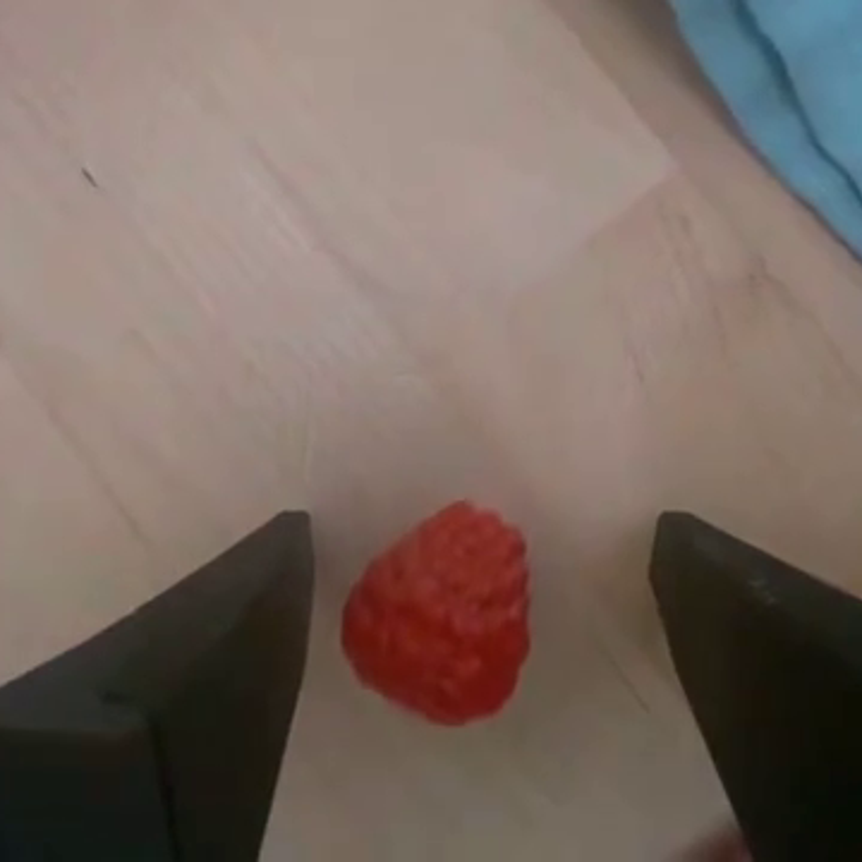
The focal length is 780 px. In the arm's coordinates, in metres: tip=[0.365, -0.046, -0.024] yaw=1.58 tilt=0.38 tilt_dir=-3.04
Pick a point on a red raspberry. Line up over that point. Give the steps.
Red raspberry: at (439, 609)
Going straight down, the gripper lands at: (500, 555)
Offset right in the picture ≈ -0.008 m
Offset up in the picture ≈ -0.003 m
Picture right, in the arm's axes = (cos(yaw), sin(yaw)) = (cos(1.58), sin(1.58)) = (-0.009, 1.000)
Picture up, in the arm's axes = (-sin(yaw), cos(yaw)) = (-1.000, -0.009)
Move = offset right · picture right + offset up · picture up = -0.008 · (-0.009, 1.000) + (-0.003) · (-1.000, -0.009) = (0.003, -0.008) m
Goal = tip + move = (0.365, -0.046) + (0.003, -0.008) = (0.368, -0.054) m
Distance to move = √(0.003² + (-0.008)²) = 0.009 m
Lined up before the move (within 0.02 m)? 0.009 < 0.02, so yes
